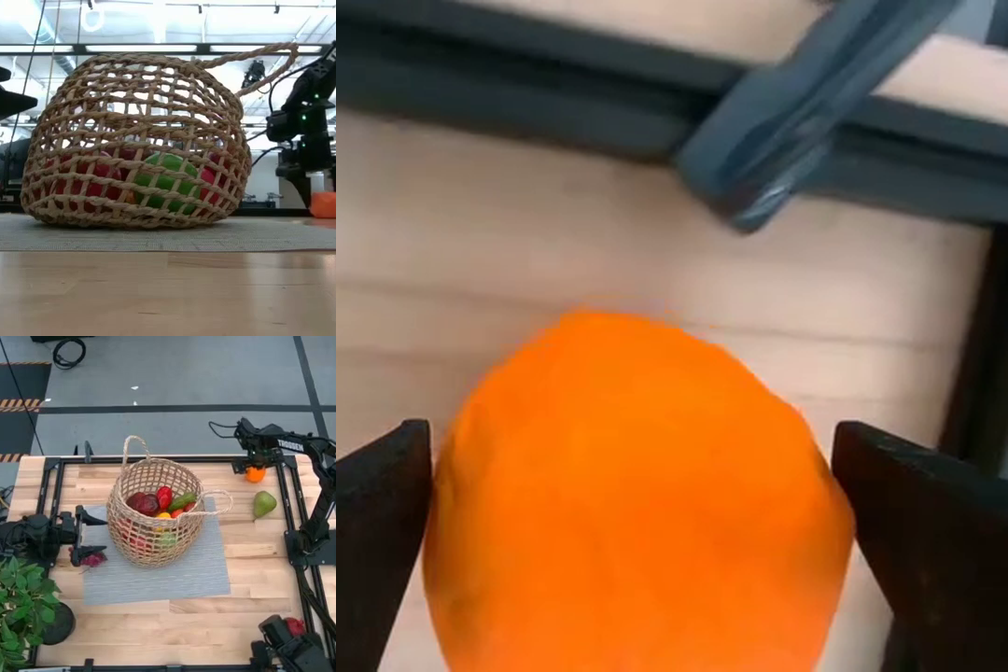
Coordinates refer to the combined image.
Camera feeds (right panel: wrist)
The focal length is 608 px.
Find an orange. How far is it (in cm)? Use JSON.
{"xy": [635, 495], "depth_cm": 8.8}
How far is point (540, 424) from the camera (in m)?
0.091
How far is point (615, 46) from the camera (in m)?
0.109
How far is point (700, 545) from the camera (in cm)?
8.7
